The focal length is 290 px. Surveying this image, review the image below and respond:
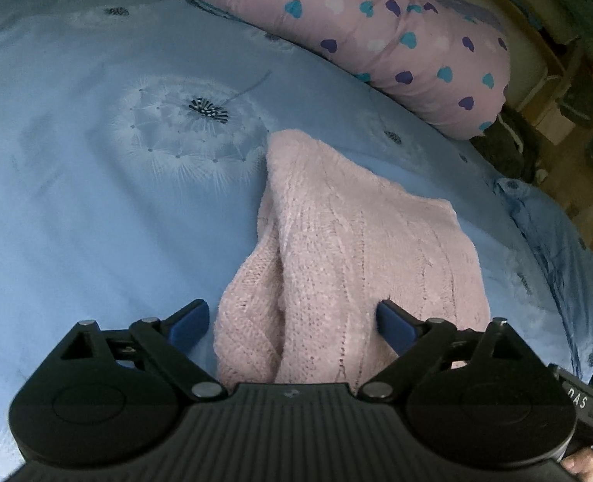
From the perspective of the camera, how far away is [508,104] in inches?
39.62

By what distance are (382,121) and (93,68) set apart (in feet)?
1.633

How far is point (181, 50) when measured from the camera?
0.324m

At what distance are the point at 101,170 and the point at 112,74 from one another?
155 millimetres

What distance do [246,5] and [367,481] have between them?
70.4cm

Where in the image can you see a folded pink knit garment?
(352, 257)

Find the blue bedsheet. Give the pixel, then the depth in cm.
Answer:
(101, 226), 15.1 cm

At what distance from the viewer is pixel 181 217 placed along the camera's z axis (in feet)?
0.602

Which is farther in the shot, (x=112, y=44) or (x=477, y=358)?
(x=112, y=44)

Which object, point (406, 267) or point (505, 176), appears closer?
point (406, 267)

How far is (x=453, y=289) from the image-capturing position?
17.0cm

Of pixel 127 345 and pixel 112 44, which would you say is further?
pixel 112 44

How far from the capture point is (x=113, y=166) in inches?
6.94

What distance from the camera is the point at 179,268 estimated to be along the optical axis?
163mm

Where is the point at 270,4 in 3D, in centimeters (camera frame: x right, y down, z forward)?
(-5.3, -49.3, 45.4)

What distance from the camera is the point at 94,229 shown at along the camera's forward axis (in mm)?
147

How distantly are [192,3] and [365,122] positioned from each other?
528mm

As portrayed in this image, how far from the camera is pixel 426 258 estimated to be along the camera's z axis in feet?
0.590

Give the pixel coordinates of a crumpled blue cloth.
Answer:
(545, 226)

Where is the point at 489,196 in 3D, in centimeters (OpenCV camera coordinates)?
(49.6, -11.2, 61.9)
